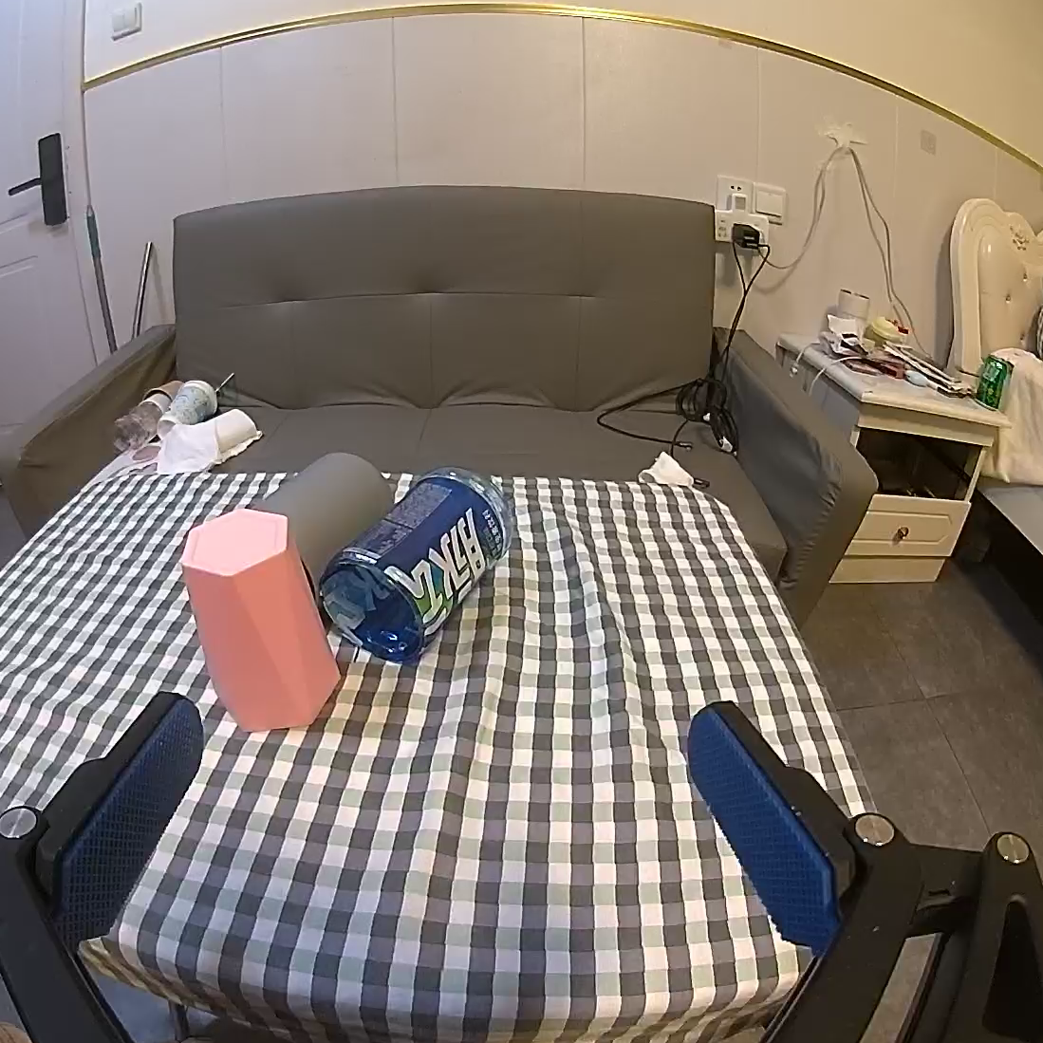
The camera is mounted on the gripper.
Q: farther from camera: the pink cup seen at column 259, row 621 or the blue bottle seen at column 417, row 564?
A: blue bottle
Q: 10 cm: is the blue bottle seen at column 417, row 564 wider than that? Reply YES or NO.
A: NO
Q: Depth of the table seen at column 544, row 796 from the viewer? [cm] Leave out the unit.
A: 23.7
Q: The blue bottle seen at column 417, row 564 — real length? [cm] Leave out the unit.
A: 12.3
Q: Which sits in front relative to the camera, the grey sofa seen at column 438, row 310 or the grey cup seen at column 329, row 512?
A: grey cup
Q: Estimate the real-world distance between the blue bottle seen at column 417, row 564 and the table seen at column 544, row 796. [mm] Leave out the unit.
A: 125
